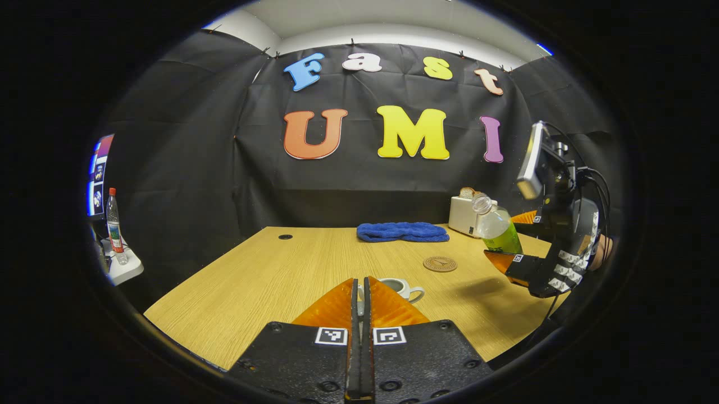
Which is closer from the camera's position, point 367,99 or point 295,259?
point 295,259

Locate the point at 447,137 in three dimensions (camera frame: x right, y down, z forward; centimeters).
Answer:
(42.0, -36.6, 71.1)

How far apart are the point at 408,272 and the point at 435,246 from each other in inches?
7.96

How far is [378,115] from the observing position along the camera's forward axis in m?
0.717

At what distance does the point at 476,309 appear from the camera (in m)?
0.209

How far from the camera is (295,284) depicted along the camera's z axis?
1.040ft

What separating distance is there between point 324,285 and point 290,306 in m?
0.092

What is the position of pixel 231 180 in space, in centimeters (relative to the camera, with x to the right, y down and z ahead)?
(-61.0, -13.9, 70.2)

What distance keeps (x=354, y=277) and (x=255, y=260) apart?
0.271 meters

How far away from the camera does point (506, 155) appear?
27.07 inches

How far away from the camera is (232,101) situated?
23.53 inches

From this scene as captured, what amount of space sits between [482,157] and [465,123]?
21.4cm

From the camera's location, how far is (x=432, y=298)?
268mm

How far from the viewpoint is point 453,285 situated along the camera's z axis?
301 millimetres

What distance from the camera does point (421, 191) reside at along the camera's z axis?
2.398 ft

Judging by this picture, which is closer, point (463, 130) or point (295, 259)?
point (295, 259)

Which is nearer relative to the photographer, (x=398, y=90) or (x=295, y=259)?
(x=295, y=259)
